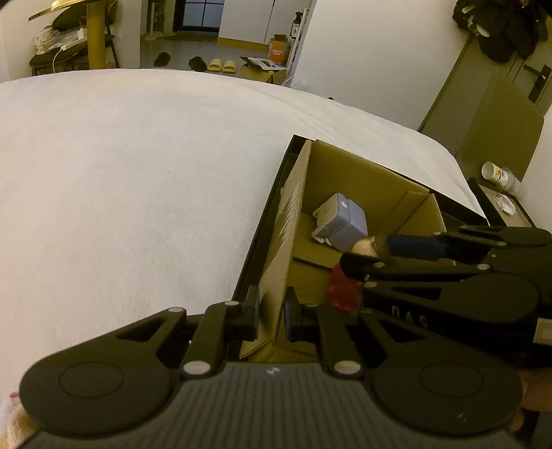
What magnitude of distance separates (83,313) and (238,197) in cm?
21.7

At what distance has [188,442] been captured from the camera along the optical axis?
0.112 ft

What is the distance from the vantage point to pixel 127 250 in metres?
0.232

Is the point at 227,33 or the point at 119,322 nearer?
the point at 119,322

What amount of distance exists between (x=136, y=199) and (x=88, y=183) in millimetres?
83

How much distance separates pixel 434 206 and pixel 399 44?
143.5 centimetres

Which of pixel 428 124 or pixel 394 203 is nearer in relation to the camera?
pixel 394 203

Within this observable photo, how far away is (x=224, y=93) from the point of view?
0.480 metres

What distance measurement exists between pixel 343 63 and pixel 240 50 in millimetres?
1328

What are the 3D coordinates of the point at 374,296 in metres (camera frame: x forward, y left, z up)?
(0.113, -0.049, -0.032)

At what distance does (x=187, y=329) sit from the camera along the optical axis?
0.259 feet

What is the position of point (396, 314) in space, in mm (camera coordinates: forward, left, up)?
(99, -55, -37)

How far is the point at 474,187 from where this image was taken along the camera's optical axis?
51.7 centimetres

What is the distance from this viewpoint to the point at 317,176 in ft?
0.875

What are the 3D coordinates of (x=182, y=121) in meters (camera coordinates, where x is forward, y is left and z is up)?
(0.389, 0.150, 0.183)

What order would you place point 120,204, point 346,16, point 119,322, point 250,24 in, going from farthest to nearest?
point 250,24
point 346,16
point 120,204
point 119,322

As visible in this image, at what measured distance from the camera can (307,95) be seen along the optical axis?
55.7 cm

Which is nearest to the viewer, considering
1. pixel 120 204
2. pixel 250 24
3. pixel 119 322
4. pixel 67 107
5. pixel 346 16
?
pixel 119 322

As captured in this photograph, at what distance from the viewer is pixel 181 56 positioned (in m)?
1.741

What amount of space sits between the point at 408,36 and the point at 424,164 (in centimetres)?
117.1

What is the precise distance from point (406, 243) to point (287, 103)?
0.436m

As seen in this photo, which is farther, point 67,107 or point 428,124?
point 428,124

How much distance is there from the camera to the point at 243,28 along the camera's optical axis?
1.968 m
